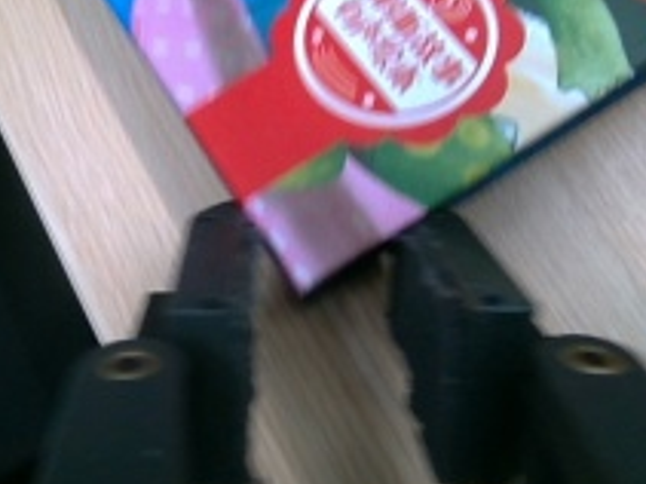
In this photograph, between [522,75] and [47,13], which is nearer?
[522,75]

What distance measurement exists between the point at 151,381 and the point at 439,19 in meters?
0.065

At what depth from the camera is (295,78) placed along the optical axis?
82mm

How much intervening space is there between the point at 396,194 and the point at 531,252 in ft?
0.155

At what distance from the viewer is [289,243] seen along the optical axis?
80 millimetres

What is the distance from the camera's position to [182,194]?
0.413 ft

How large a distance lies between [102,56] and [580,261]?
100 mm

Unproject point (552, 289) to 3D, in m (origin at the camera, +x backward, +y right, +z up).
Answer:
(-0.116, 0.038, -0.008)

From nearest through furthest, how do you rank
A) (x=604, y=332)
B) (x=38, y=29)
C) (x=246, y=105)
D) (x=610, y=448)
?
(x=610, y=448), (x=246, y=105), (x=604, y=332), (x=38, y=29)

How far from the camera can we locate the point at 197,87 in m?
0.087

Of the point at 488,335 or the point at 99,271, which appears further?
the point at 99,271

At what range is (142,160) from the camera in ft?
0.418

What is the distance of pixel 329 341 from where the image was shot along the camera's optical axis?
0.376 ft

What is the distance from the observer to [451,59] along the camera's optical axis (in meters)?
0.096

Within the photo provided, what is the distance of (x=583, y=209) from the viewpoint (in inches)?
4.65

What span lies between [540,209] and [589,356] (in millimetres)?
54

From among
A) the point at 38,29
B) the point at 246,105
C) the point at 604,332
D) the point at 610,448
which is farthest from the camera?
the point at 38,29

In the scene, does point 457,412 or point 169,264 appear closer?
point 457,412

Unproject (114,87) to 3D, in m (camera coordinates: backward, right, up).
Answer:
(-0.132, -0.043, 0.032)

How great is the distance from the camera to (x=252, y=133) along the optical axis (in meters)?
0.082

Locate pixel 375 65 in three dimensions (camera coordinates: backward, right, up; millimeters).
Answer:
(-84, 6, 22)

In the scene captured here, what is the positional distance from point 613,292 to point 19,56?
124 millimetres
